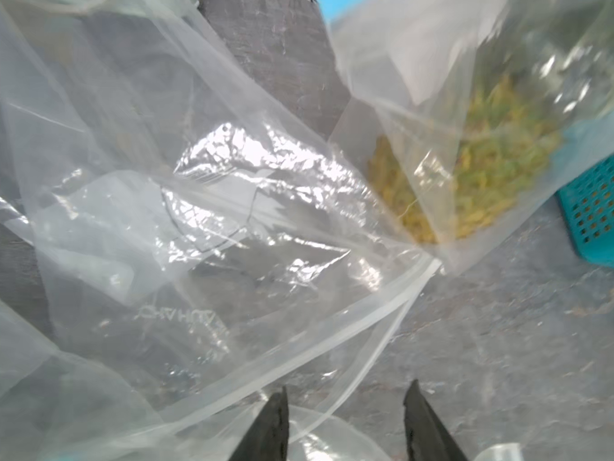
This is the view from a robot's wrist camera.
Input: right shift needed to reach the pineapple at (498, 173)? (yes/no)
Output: Yes.
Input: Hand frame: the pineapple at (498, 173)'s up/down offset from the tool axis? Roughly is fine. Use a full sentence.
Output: Aligning the fingers with the pineapple at (498, 173), as seen in the wrist camera, takes a vertical move of 3 cm up.
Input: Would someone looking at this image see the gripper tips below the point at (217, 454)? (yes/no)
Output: No.
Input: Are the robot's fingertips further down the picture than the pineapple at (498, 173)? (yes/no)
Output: Yes.
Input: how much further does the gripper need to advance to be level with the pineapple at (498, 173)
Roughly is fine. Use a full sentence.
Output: Looking down the gripper's axis, the fingertips are behind the pineapple at (498, 173) by 12 cm.
